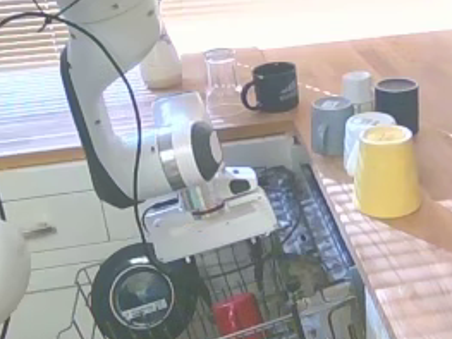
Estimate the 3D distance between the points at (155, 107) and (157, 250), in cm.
23.1
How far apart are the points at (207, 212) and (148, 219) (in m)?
0.10
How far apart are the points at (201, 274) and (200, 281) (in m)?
0.01
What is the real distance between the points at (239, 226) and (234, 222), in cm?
1.0
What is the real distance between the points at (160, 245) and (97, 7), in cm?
44.5
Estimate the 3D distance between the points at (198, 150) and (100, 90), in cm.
15.6
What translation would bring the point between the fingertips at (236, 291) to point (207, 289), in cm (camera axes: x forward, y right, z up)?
-2.0, -4.5, 0.7
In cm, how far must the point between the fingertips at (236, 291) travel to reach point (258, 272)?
5.3
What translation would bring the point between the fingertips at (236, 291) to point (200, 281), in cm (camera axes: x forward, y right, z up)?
-2.5, -5.6, 2.2
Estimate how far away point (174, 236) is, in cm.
106.9
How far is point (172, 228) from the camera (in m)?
1.07
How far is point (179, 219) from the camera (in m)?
1.06
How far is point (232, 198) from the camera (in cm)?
105.8
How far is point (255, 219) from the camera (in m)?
1.08
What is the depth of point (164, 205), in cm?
106.9
